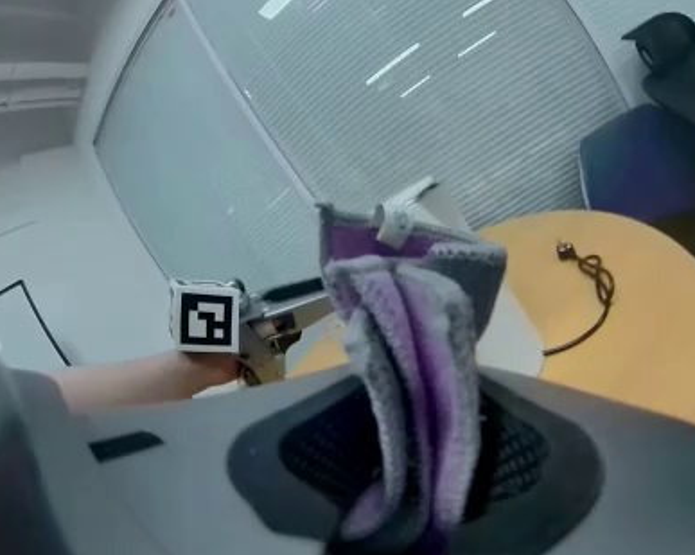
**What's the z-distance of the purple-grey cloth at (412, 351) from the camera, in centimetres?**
7.3 cm

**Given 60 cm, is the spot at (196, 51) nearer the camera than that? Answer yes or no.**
no

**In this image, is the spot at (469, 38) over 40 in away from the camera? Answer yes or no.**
no

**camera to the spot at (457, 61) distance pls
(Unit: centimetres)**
59.7 cm

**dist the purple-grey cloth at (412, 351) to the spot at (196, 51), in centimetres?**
139.1 cm

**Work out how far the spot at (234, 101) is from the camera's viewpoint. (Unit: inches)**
35.9 in

